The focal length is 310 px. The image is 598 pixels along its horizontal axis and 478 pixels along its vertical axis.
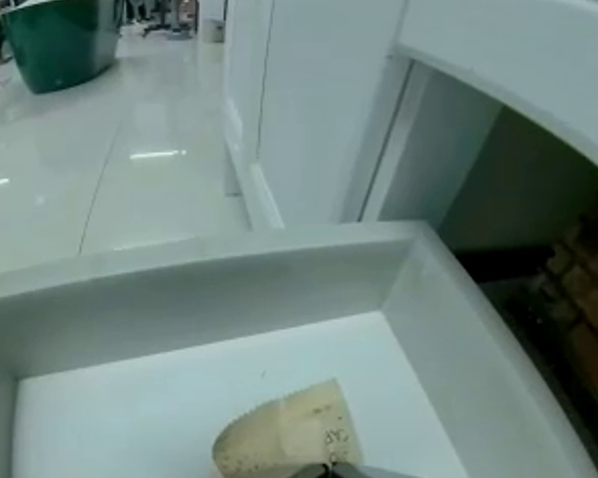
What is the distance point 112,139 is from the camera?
1.01 m

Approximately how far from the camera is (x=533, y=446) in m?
0.08

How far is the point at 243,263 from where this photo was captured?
0.409 feet

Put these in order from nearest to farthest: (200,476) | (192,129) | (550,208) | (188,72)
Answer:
(200,476), (550,208), (192,129), (188,72)

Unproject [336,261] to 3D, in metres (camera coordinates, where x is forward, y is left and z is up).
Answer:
(0.140, -0.017, -0.010)

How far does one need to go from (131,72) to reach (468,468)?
2261mm

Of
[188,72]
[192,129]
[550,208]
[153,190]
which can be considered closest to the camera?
[550,208]

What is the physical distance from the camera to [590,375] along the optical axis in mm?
321

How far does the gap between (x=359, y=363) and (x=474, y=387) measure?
60 mm

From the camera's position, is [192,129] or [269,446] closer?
[269,446]

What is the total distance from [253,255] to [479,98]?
12.4cm

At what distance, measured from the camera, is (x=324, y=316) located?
0.16m

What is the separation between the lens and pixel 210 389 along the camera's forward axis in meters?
0.13

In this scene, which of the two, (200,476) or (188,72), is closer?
(200,476)

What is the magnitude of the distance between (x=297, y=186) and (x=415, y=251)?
0.419 ft

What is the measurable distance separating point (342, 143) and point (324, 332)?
4.00 inches

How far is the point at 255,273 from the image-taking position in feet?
0.43

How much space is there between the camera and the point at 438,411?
0.419 feet

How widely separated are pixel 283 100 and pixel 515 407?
0.898 feet

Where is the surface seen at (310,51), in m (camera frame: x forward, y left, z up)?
(0.197, -0.006, 0.124)

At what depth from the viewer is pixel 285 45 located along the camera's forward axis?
0.814 ft

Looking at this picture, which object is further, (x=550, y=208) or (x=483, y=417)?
(x=550, y=208)

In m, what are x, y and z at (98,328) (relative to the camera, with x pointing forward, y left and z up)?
(0.118, 0.088, -0.035)
